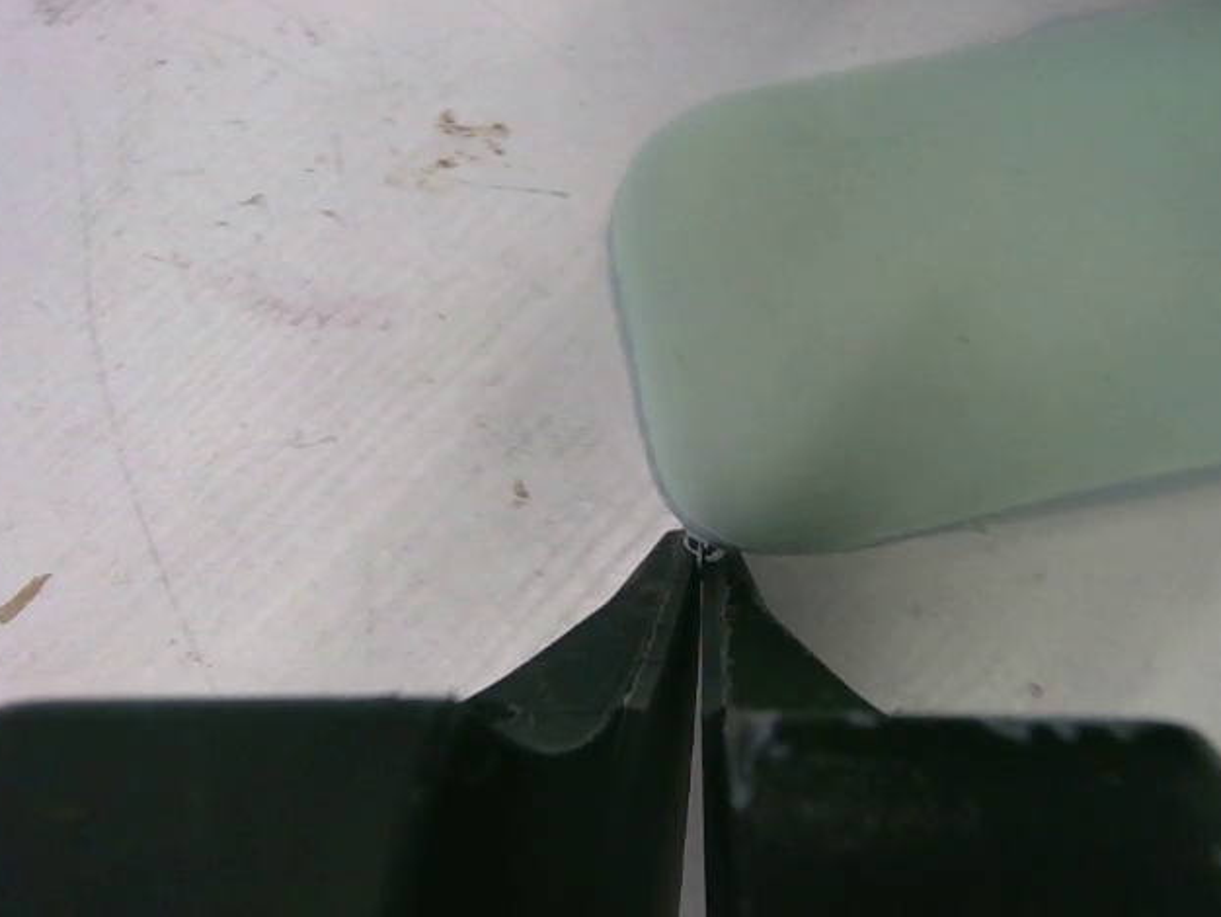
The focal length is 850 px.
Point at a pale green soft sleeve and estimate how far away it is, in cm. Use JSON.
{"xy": [1145, 244], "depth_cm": 15.8}
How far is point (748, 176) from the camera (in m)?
0.16
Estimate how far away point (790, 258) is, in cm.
16.1
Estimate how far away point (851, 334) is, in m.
0.16
